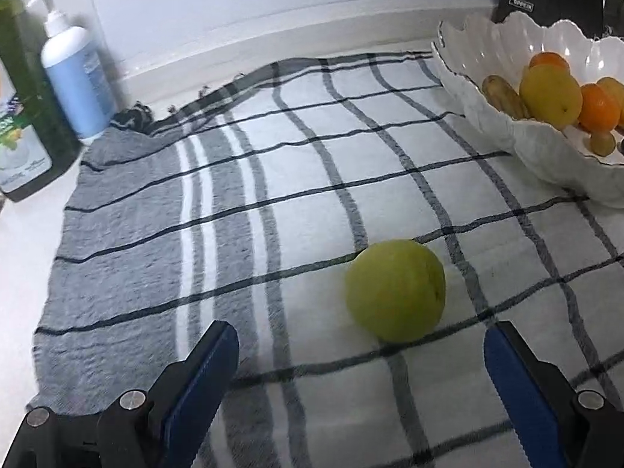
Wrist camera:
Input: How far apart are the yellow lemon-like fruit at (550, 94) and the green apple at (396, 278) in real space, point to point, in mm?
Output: Best guess: 211 mm.
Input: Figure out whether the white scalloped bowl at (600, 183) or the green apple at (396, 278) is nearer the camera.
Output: The green apple, it seems.
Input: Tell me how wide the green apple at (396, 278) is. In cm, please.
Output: 4.6 cm wide.
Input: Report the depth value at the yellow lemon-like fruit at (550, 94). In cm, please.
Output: I'd estimate 25.4 cm.
